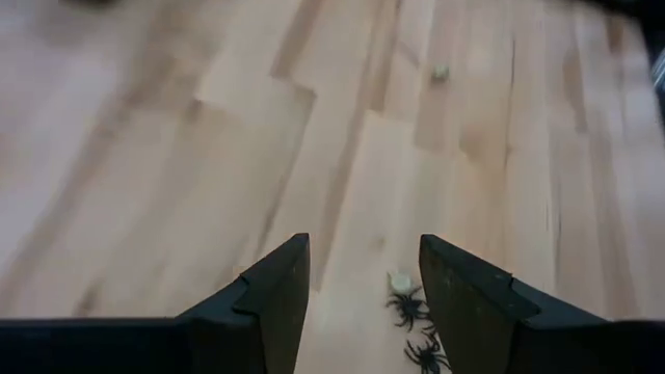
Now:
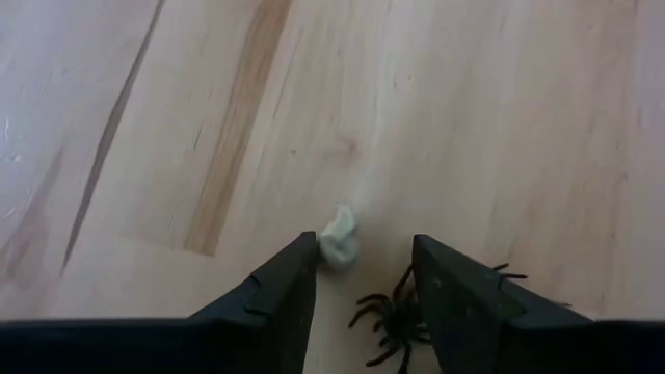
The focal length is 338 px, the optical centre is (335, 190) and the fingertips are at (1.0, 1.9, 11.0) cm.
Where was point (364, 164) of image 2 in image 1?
[388, 249]
